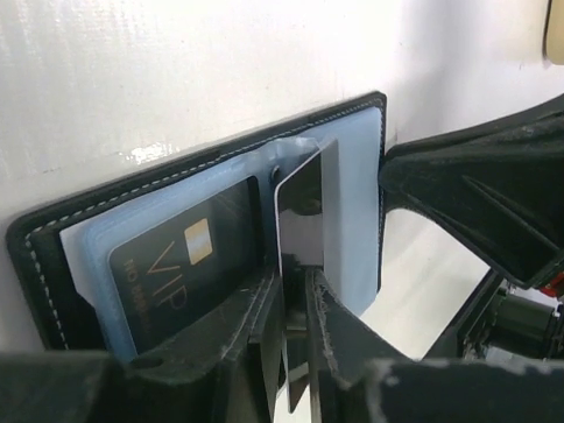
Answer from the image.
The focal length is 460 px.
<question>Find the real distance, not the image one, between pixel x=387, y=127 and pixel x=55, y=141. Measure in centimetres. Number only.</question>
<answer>15.0</answer>
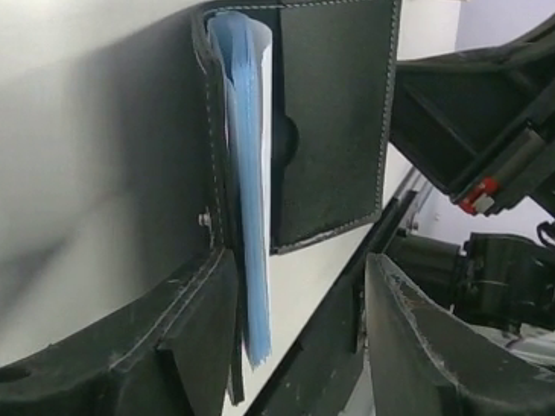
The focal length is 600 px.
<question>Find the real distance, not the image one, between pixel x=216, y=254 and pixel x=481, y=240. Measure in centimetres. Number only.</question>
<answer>41.8</answer>
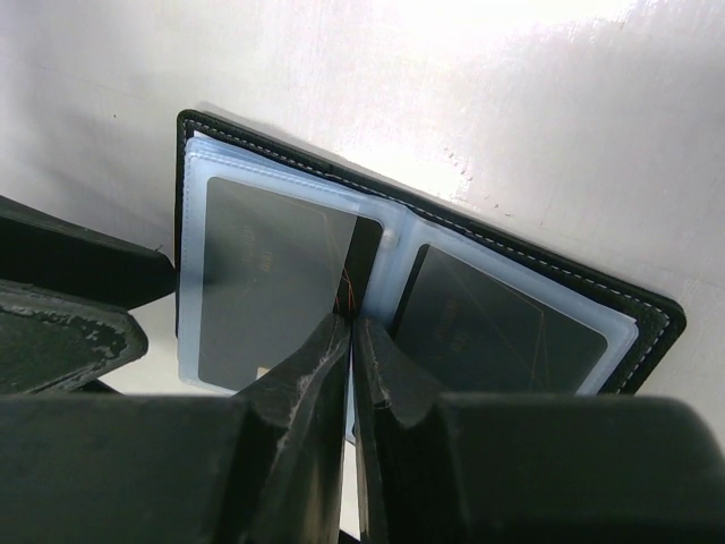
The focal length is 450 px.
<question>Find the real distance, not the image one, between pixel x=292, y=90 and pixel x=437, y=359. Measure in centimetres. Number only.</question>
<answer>9.4</answer>
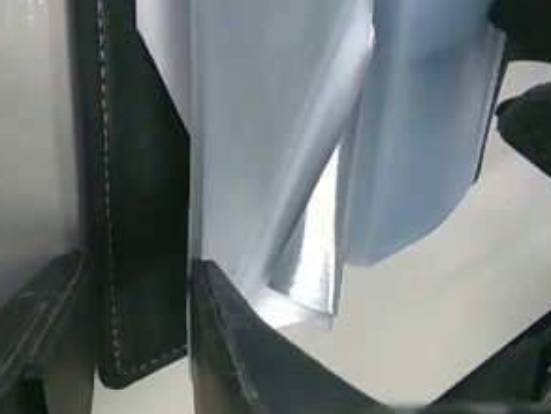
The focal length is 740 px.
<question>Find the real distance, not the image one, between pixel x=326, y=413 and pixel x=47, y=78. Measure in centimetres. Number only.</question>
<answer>7.9</answer>
